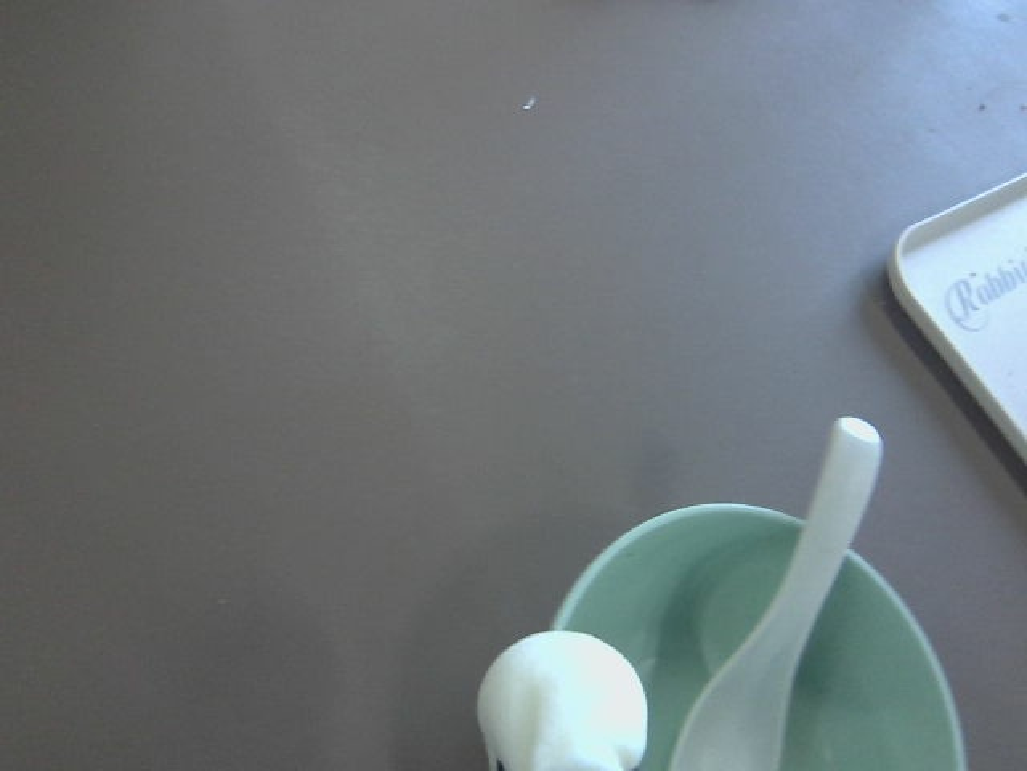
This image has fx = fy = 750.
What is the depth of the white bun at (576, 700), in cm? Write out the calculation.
True size ~ 4.1 cm
Edge pixels: (477, 700), (645, 700)
Apparent size = 645 - 477 = 168 px
Depth = focal length * true size / apparent size = 750 * 4.1 / 168 = 18.3 cm
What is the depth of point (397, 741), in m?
0.239
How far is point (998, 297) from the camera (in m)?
0.394
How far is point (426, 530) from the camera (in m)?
0.272
